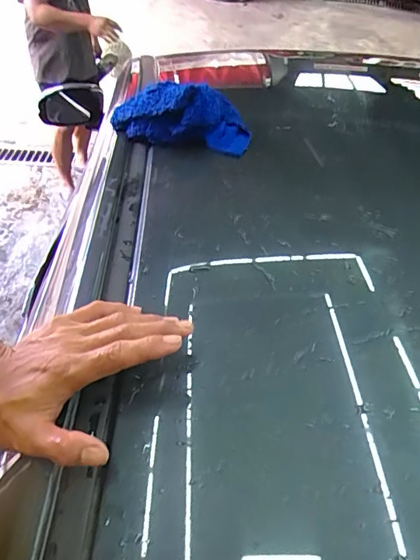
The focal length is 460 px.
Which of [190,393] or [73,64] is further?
[73,64]

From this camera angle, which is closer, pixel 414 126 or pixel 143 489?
pixel 143 489

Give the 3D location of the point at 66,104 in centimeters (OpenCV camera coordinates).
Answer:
(-62.8, -76.9, 197.3)

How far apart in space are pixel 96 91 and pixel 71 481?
5.618 ft

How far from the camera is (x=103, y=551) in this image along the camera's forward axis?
0.308 metres

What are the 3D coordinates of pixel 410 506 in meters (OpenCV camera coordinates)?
(0.137, 0.154, 0.315)

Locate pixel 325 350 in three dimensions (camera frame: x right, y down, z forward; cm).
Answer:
(10.0, 6.1, 39.7)

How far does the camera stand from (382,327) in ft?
1.374

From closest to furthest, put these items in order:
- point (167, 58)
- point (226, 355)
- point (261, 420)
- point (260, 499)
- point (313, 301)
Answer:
point (260, 499), point (261, 420), point (226, 355), point (313, 301), point (167, 58)

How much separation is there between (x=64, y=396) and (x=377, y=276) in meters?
0.315

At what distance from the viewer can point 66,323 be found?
0.389 metres

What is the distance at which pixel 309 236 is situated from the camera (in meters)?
0.497

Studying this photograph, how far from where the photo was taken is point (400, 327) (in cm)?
41.8

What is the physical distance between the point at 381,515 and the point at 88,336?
24.9cm

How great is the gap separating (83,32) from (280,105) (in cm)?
179.1

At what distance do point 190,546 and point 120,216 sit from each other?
0.359 meters

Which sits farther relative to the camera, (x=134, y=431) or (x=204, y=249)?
(x=204, y=249)

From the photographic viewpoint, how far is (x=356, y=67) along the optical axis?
1.201 m

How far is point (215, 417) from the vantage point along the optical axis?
1.165ft

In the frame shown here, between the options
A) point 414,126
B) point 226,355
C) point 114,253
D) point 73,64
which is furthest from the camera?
point 73,64

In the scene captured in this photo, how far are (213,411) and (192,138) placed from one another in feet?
1.356

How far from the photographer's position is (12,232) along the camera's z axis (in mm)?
2724

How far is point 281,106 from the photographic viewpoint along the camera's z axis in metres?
1.055
